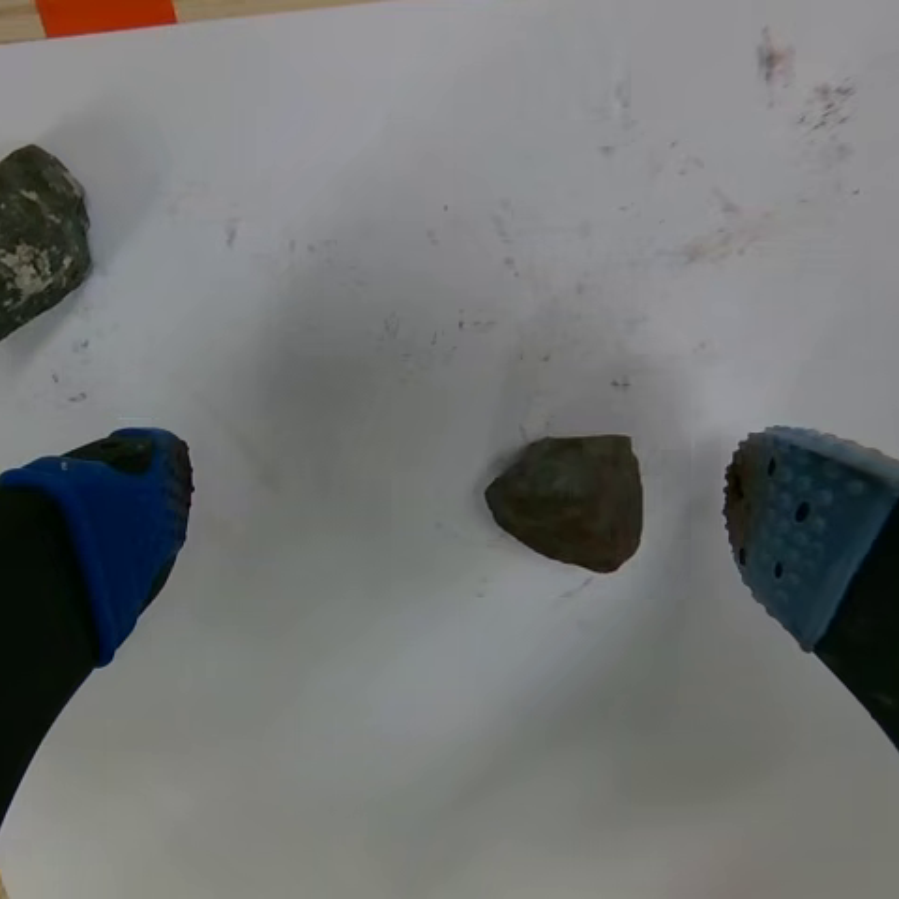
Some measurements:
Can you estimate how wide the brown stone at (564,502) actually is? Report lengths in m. 0.025 m.
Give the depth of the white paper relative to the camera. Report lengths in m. 0.160 m.
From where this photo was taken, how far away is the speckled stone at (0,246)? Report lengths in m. 0.103 m.
